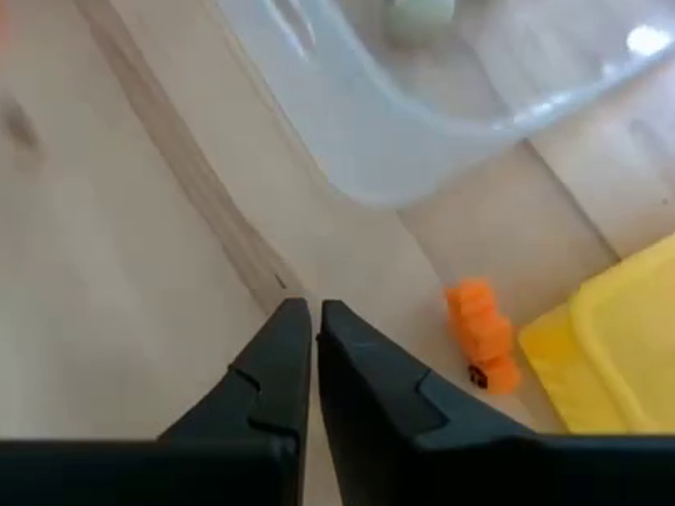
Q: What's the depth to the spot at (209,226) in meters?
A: 0.169 m
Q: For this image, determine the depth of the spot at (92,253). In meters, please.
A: 0.160 m
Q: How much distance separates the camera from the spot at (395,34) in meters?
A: 0.185 m
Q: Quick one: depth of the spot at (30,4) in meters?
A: 0.173 m
